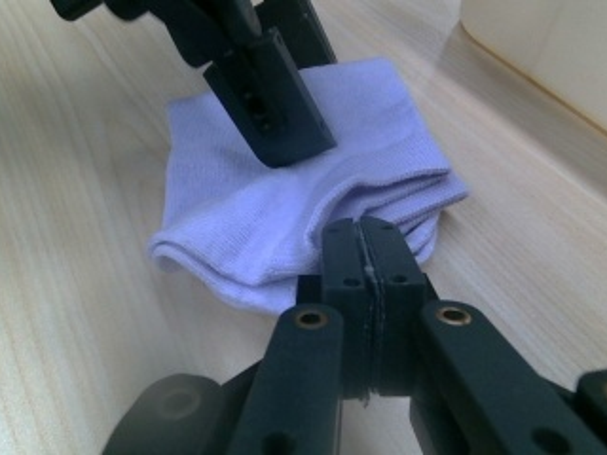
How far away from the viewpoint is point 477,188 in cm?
14.8

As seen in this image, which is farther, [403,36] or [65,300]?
[403,36]

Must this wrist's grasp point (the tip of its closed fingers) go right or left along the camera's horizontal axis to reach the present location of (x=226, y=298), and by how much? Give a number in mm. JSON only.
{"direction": "left", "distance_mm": 32}

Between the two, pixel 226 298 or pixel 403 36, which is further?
pixel 403 36

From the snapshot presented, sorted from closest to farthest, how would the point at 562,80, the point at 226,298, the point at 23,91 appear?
the point at 226,298
the point at 562,80
the point at 23,91

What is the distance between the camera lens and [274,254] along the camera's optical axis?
9.7 centimetres

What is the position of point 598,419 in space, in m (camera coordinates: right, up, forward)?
(0.037, -0.024, 0.050)

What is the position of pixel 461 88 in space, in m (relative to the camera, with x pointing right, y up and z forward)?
(0.069, 0.061, 0.176)

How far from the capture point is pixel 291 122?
0.122 metres

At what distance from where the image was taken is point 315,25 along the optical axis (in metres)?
0.151

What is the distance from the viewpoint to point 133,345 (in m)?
0.125

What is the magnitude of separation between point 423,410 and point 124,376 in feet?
0.294

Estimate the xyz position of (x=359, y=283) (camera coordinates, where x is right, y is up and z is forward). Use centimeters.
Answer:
(1.0, -1.0, 7.2)

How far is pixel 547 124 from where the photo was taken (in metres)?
0.163

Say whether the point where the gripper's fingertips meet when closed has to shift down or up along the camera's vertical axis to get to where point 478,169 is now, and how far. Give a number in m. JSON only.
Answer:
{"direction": "up", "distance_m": 0.028}

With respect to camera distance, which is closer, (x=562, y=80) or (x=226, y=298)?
(x=226, y=298)

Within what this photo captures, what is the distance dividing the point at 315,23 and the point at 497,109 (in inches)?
3.26

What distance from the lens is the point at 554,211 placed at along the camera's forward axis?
14.2cm

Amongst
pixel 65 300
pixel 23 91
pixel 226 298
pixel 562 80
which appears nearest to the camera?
pixel 226 298

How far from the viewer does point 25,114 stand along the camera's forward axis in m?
0.177

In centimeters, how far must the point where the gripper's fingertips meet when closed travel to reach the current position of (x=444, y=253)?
4.1

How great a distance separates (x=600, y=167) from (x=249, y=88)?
133 millimetres

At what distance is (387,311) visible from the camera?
0.070 m

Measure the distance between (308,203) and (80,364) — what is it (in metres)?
0.083

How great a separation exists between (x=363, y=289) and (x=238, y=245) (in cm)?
4.0

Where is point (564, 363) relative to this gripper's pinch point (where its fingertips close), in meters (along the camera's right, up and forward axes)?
(0.062, -0.033, 0.004)
